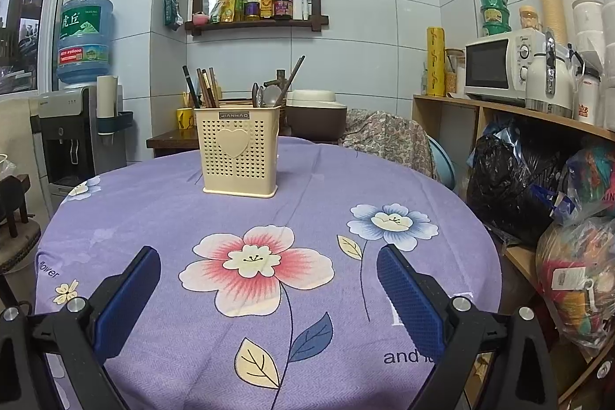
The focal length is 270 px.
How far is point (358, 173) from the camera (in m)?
0.588
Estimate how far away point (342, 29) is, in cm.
128.2
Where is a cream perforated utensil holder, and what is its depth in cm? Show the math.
Position in the image: (240, 138)
Opposite edges: (201, 153), (276, 152)
Apparent size = sqrt((276 - 201)^2 + (153 - 152)^2) = 75 px
True size: about 13.5 cm
Depth = focal length * true size / apparent size = 270 * 13.5 / 75 = 48.6 cm
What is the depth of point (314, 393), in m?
0.136
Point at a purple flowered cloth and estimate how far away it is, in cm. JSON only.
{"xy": [269, 341], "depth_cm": 18.6}
